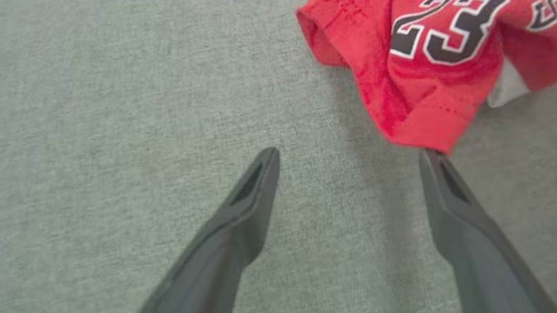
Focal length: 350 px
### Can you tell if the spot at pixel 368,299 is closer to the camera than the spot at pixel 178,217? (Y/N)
Y.

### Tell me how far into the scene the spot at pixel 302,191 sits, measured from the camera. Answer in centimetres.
13.6 cm.

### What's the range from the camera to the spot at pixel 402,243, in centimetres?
12.2 cm.

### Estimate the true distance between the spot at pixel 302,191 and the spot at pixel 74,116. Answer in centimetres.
10.9 cm.

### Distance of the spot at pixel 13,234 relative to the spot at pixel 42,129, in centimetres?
4.6 cm.

